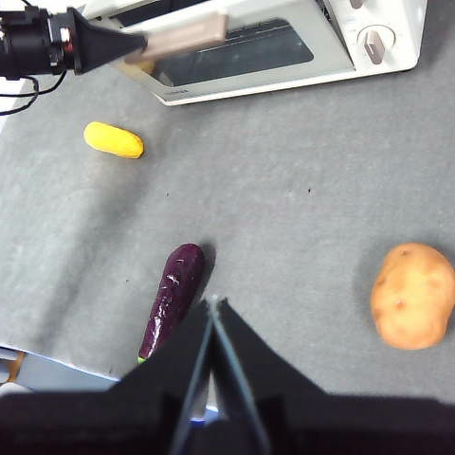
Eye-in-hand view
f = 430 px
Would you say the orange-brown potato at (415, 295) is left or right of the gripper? Confirmed: right.
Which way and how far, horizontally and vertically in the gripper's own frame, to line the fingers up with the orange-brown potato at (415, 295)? The gripper should go 16.1 cm right and 10.5 cm down.
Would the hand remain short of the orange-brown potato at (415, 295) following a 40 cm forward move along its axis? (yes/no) no
